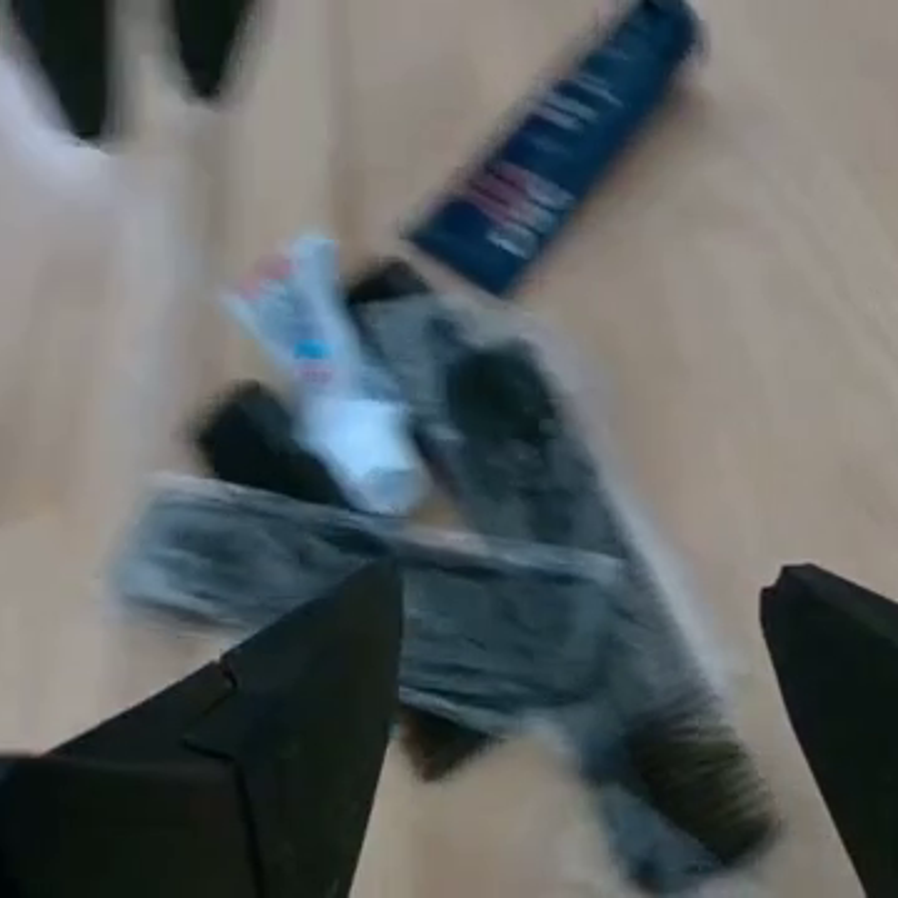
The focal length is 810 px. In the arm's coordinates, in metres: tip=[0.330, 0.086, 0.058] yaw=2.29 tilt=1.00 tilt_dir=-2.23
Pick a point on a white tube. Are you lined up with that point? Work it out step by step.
White tube: at (320, 372)
Where the gripper would land if lowered straight down: (644, 718)
Gap right in the image ≈ -0.071 m
Gap up in the image ≈ 0.087 m
Image right, in the arm's axes = (cos(yaw), sin(yaw)) = (cos(2.29), sin(2.29)) = (-0.659, 0.752)
Image up, in the arm's axes = (-sin(yaw), cos(yaw)) = (-0.752, -0.659)
Move = gap right × image right + gap up × image up = -0.071 × (-0.659, 0.752) + 0.087 × (-0.752, -0.659) = (-0.019, -0.111) m
Goal = tip + move = (0.330, 0.086) + (-0.019, -0.111) = (0.311, -0.025) m
Distance to move = √((-0.019)² + (-0.111)²) = 0.113 m
Lined up (within 0.02 m)? 0.113 ≥ 0.02, so no
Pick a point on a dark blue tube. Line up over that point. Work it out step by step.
Dark blue tube: at (562, 130)
Where the gripper would land if lowered straight down: (644, 718)
Gap right in the image ≈ -0.004 m
Gap up in the image ≈ 0.162 m
Image right, in the arm's axes = (cos(yaw), sin(yaw)) = (cos(2.29), sin(2.29)) = (-0.659, 0.752)
Image up, in the arm's axes = (-sin(yaw), cos(yaw)) = (-0.752, -0.659)
Move = gap right × image right + gap up × image up = -0.004 × (-0.659, 0.752) + 0.162 × (-0.752, -0.659) = (-0.119, -0.110) m
Goal = tip + move = (0.330, 0.086) + (-0.119, -0.110) = (0.211, -0.024) m
Distance to move = √((-0.119)² + (-0.110)²) = 0.162 m
Lined up to begin with (within 0.02 m)? 0.162 ≥ 0.02, so no
